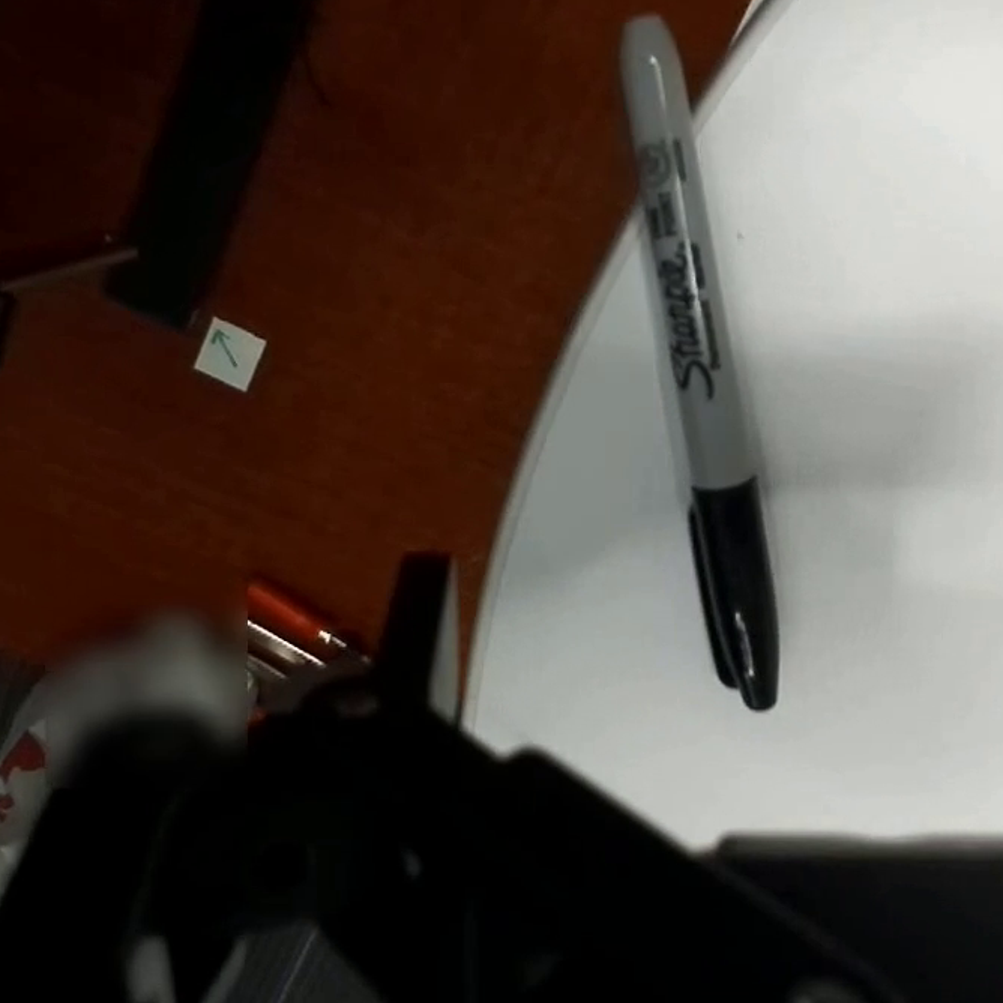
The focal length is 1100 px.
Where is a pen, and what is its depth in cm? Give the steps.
Pixel: (689, 319)
Edges: (639, 18), (760, 709)
Span in the image = √((760 − 639)² + (709 − 18)²) = 702 px
True span ≈ 13.6 cm
Distance from the camera = focal length × true span / span in the image = 1100 × 13.6 / 702 = 21.3 cm
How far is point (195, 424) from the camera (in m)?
1.00
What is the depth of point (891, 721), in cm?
24.0
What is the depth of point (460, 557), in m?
1.04
